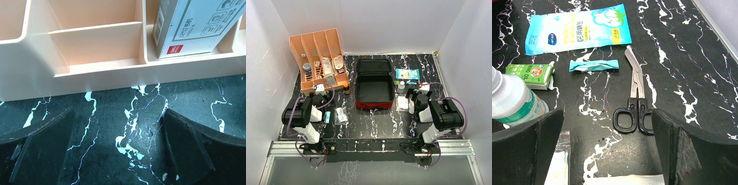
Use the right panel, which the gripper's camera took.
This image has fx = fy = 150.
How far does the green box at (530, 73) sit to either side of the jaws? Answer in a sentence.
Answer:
Taken left-right from the claw, the green box at (530, 73) is located 0.11 m left.
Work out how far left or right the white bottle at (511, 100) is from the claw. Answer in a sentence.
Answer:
The left-right offset of the white bottle at (511, 100) with respect to the end effector is 0.09 m left.
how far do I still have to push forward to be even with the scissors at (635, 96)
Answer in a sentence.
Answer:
The axial distance from the jaws to the scissors at (635, 96) is 0.05 m.
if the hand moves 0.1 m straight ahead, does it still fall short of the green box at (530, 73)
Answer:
no
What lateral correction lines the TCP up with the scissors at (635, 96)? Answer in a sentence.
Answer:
For the fingers to line up with the scissors at (635, 96), the hand should shift 0.04 m right.
